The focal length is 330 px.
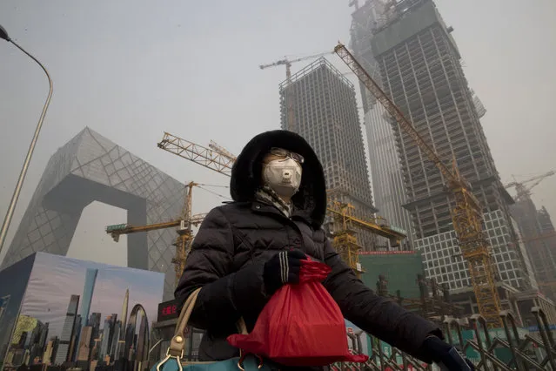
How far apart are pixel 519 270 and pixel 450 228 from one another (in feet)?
40.4

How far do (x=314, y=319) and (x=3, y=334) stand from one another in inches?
851

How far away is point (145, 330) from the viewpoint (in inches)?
857

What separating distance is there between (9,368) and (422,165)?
69.8 meters

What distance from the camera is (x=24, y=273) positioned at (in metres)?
18.1

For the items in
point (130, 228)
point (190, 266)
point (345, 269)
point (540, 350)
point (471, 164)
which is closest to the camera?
point (190, 266)

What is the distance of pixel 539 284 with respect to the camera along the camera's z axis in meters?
74.6

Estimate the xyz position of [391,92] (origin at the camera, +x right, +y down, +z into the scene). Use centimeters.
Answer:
(2677, -2177, 7800)

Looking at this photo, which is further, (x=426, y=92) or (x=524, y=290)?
(x=426, y=92)

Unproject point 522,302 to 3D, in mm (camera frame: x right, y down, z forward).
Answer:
(37779, 18083, 51312)

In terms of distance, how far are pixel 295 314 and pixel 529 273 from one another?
83.5 meters

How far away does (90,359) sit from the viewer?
61.5ft

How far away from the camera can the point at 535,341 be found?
4316 millimetres

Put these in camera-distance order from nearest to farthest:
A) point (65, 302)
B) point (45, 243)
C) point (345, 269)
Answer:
point (345, 269)
point (65, 302)
point (45, 243)

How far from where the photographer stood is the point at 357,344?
6.68 meters

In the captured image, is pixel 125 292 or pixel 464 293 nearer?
pixel 125 292

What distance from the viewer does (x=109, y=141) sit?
59.9 meters

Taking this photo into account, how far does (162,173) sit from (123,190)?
1042 cm

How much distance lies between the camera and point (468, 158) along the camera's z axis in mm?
63844

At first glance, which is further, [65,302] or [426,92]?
[426,92]

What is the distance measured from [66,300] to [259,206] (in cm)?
2172

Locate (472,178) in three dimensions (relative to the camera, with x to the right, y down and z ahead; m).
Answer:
(36.90, -1.40, 62.88)

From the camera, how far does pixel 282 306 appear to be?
1.18 meters
